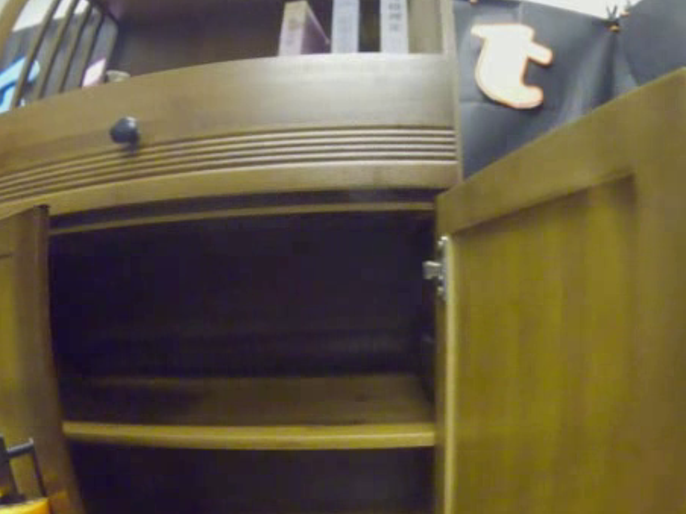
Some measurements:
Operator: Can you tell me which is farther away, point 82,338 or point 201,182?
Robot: Point 82,338 is more distant.
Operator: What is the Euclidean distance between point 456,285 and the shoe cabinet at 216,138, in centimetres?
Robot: Looks like 22 centimeters.
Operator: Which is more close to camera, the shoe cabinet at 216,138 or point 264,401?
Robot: It's the shoe cabinet at 216,138.
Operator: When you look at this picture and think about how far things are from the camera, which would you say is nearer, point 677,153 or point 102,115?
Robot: Point 677,153 sits closer.
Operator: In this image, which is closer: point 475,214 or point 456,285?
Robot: It looks like point 475,214 is nearer.
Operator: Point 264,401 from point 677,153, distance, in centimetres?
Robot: They're about 45 centimeters apart.
